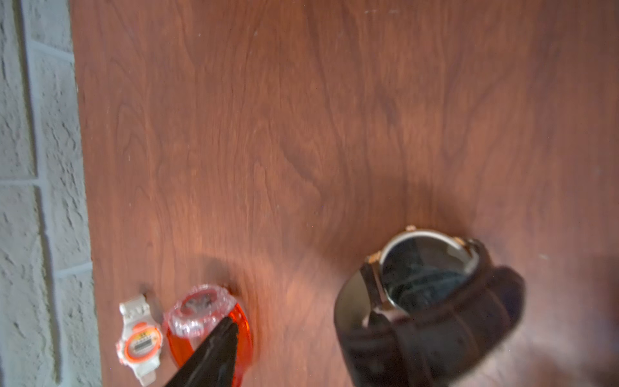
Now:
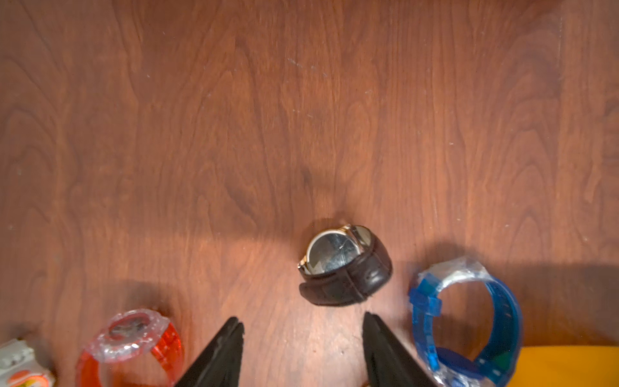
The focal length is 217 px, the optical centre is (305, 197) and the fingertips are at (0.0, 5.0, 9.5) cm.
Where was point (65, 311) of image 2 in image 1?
[166, 277]
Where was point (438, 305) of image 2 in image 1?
out of view
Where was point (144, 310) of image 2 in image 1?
[215, 286]
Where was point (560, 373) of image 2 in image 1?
out of view
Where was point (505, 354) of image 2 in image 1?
out of view
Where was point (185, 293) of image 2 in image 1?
[250, 274]
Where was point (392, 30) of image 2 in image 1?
out of view
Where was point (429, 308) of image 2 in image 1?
out of view
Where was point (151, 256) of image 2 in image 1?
[218, 231]
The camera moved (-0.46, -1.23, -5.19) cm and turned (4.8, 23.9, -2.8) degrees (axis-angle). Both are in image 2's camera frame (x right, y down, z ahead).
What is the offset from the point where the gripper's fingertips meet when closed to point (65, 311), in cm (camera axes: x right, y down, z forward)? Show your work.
Match in image 1: (166, 277)
Lens distortion: small
Without the rotation = (166, 277) rotated by (-4.8, -23.9, 2.8) degrees = (-46, 336)
Disparity in x = -46 − 65 = -111 px
Pixels from centre = -46 − 305 = -351 px
Depth = (focal length × move right − pixels from centre × move ahead) / disparity = (217 × (-0.46) − (-351) × (-5.19)) / (-111) = (-99.82 − 1821.69) / (-111) = -1921.51 / (-111) = 17.3 cm
Right of the camera ≈ -19.3 cm
Down from the camera ≈ 8.5 cm
From the fingertips = (right, down, depth) − fingertips = (-19.3, 8.5, 17.3) − (0.0, 5.0, 9.5) = (-19.3, 3.5, 7.8) cm
Between the fingers? no
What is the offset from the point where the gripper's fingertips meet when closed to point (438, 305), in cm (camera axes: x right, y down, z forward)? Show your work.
Match in image 1: out of view, so can't triangulate
Depth ≈ 14.6 cm
Right of the camera ≈ 9.0 cm
Down from the camera ≈ 6.8 cm
From the fingertips = (right, down, depth) − fingertips = (9.0, 6.8, 14.6) − (0.0, 5.0, 9.5) = (9.0, 1.8, 5.1) cm
Between the fingers? no
